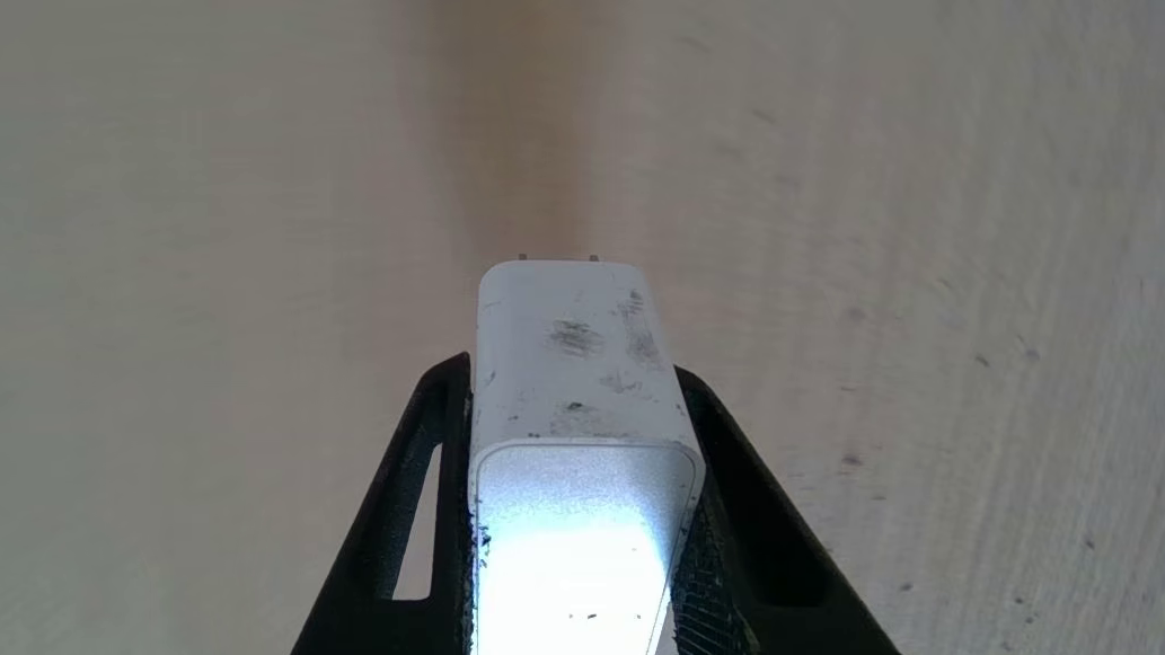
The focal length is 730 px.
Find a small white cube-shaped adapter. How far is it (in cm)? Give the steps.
Position in the image: (581, 472)
Endpoints: (469, 483), (703, 483)
Span in pixels = 703 − 469 = 234 px
Physical span ≈ 3.1 cm
Depth = focal length × physical span / span in pixels = 730 × 3.1 / 234 = 9.7 cm
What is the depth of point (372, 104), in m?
0.189
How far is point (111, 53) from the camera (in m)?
0.196
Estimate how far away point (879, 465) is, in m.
0.193
